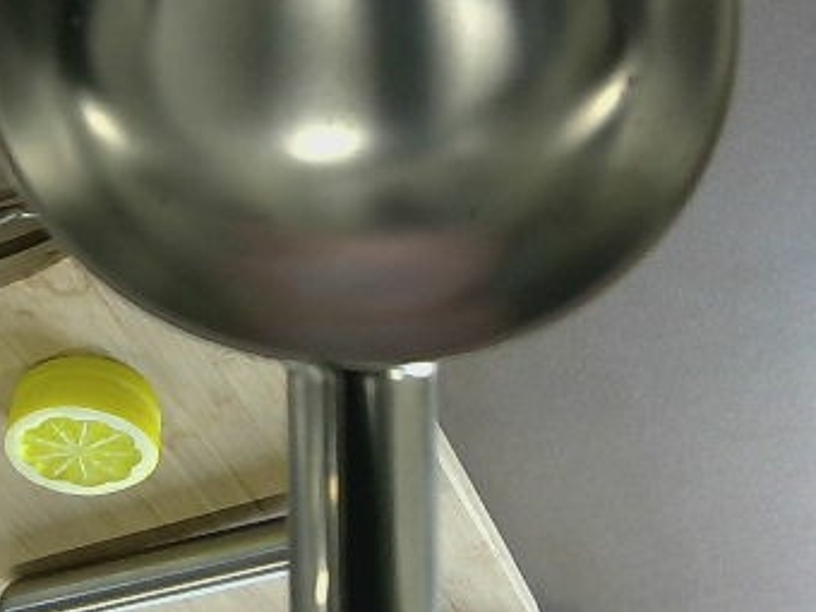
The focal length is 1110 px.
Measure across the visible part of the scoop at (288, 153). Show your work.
Real size: about 7.4 cm
Endpoints: (8, 153), (706, 153)
Size in pixels = 706 - 8 = 698 px
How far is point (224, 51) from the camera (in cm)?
10.3
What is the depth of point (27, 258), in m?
0.40
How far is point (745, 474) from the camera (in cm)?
49.8
